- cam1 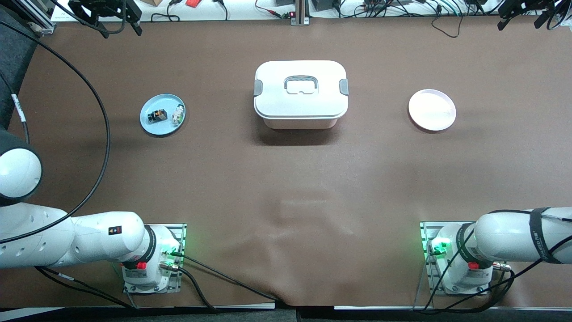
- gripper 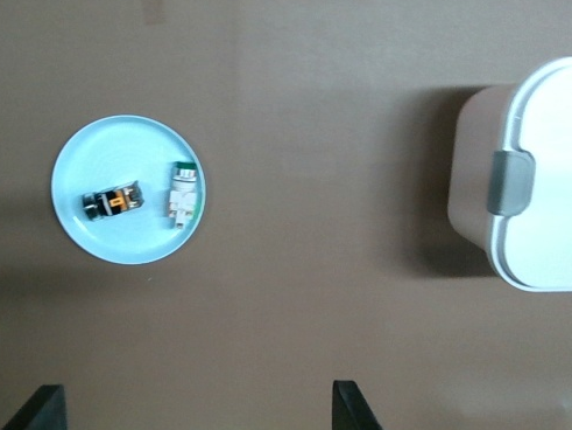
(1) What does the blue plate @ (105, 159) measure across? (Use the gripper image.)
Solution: It's about 7.4 inches across.
